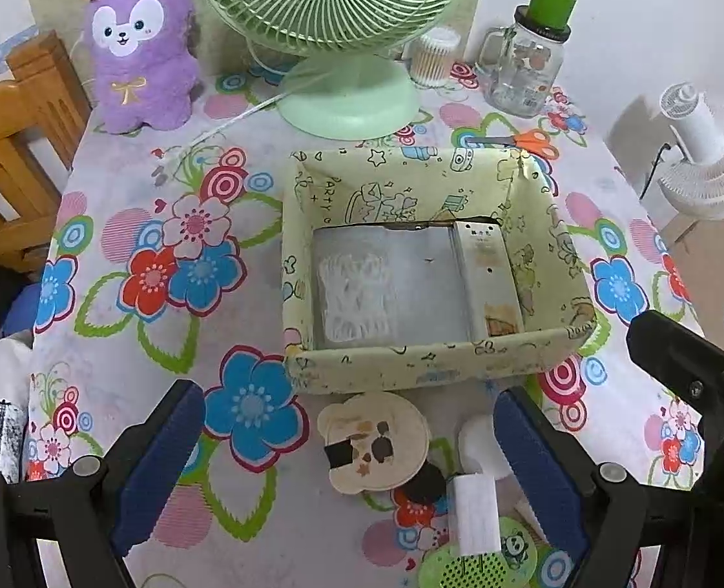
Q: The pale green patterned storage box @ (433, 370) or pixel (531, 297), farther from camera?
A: pixel (531, 297)
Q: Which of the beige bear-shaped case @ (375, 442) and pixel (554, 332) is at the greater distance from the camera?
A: beige bear-shaped case @ (375, 442)
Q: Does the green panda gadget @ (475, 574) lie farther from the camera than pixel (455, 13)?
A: no
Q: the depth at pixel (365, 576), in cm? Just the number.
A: 23.8
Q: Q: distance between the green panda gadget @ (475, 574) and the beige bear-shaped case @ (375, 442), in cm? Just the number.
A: 13.5
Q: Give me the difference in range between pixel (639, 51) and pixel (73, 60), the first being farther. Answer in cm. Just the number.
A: 16.7
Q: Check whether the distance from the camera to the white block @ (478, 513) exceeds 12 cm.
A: yes
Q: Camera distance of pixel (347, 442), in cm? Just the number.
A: 27.4
